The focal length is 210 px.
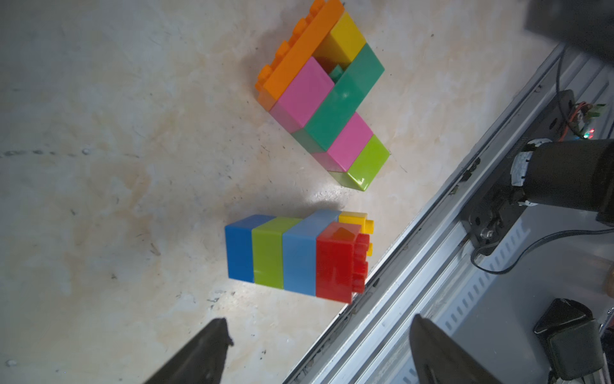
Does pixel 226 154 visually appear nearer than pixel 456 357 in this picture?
No

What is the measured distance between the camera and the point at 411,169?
0.193 meters

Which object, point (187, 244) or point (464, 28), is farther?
point (464, 28)

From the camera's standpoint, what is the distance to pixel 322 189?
0.540ft

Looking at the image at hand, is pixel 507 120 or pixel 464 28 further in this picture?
pixel 507 120

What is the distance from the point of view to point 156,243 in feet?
0.431

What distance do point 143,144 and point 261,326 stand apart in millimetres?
141

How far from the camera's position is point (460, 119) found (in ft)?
0.669

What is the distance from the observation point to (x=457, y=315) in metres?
0.251

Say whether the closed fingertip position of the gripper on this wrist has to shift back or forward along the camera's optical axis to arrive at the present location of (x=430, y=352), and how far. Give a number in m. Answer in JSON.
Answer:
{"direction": "back", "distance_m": 0.018}

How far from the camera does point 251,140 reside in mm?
140

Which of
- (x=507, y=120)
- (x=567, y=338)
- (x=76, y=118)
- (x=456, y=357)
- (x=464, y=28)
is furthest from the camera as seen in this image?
(x=567, y=338)

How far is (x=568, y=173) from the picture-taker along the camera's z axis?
7.57 inches

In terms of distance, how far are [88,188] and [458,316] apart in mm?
347

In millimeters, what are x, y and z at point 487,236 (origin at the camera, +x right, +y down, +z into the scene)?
(180, 31, 224)

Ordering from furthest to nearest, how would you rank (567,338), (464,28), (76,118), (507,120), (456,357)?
(567,338)
(507,120)
(464,28)
(76,118)
(456,357)

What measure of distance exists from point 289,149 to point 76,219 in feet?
0.407

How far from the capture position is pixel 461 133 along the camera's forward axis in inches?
8.20

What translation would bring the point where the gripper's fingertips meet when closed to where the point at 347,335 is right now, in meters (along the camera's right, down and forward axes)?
(0.032, 0.067, 0.111)

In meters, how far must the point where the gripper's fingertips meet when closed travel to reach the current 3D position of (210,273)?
0.088

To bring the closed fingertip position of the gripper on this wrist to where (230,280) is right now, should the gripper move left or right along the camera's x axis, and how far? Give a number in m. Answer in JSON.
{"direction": "left", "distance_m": 0.060}

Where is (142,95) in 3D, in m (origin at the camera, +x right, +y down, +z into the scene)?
(-0.093, -0.055, 0.116)

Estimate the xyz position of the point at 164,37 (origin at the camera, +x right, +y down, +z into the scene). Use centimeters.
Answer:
(-8.0, -8.3, 11.5)

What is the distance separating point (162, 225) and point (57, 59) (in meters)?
0.087

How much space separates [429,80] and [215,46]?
6.57 inches

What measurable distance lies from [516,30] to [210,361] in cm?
34.1

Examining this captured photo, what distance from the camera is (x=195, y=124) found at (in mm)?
127
